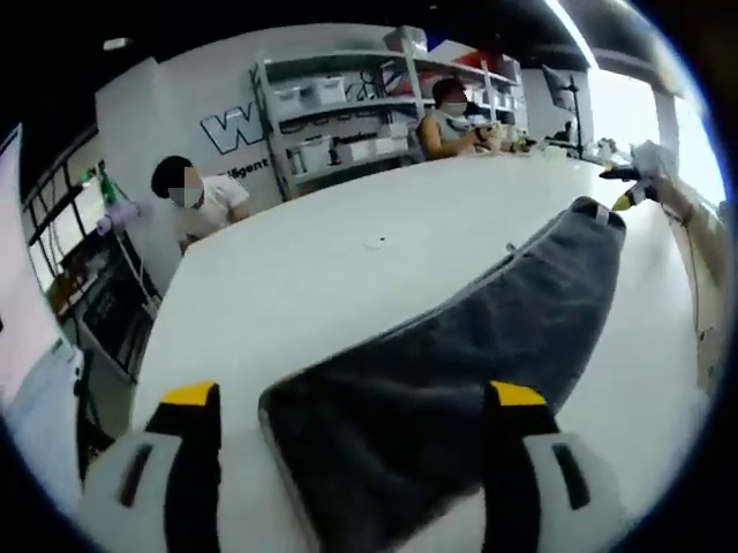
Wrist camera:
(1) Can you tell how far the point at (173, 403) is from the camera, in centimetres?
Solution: About 6.6 cm
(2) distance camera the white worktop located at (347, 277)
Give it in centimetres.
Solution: About 35.4 cm
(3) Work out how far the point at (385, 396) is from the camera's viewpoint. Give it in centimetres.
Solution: About 16.0 cm
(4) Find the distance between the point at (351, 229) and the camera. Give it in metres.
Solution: About 0.500 m
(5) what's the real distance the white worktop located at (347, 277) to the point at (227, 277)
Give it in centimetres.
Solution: About 27.0 cm
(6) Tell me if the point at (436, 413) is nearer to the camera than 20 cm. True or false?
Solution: True
